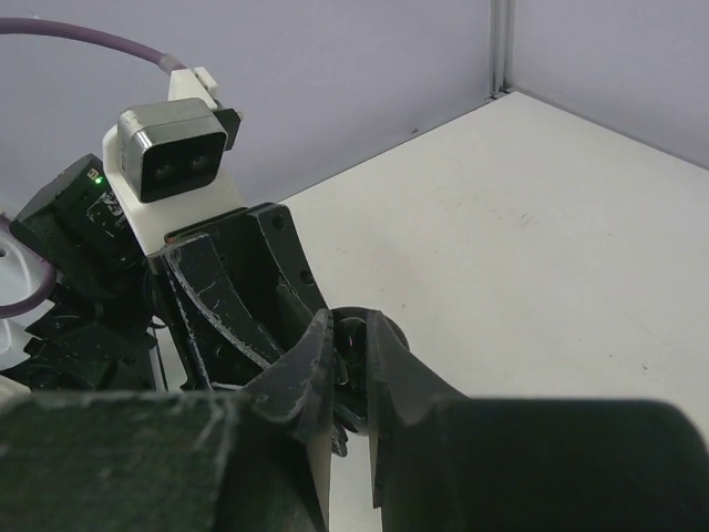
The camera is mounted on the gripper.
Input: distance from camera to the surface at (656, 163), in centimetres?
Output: It's 56.9 cm away.
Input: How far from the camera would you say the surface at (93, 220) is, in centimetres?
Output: Estimated at 24.4 cm.
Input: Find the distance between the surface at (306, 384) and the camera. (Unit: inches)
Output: Depth: 3.3 in.
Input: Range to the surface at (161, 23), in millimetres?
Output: Approximately 541 mm.
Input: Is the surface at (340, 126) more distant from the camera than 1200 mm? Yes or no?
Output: No
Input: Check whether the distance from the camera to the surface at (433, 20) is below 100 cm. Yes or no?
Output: Yes
